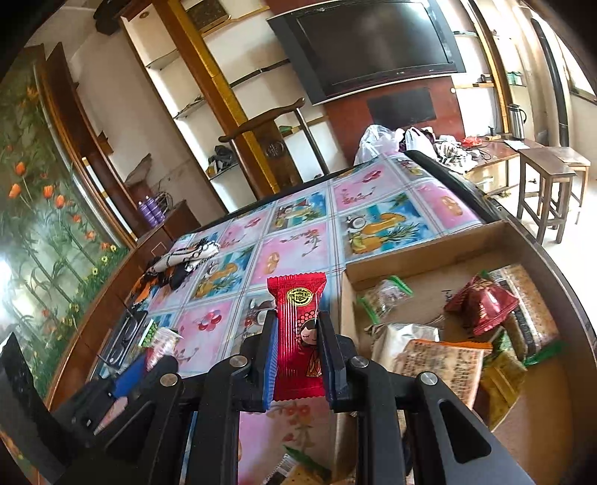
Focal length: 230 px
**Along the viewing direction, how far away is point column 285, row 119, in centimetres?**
135.7 cm

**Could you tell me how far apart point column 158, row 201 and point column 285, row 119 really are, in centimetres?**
111.8 cm

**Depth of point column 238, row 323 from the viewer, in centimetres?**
30.0 cm

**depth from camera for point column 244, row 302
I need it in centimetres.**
32.8 cm

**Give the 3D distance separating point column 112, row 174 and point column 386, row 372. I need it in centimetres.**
184.9 cm

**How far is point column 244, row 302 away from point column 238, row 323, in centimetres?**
3.7 cm

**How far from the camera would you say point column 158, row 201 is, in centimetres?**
149.7 cm

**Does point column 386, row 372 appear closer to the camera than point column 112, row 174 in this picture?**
yes

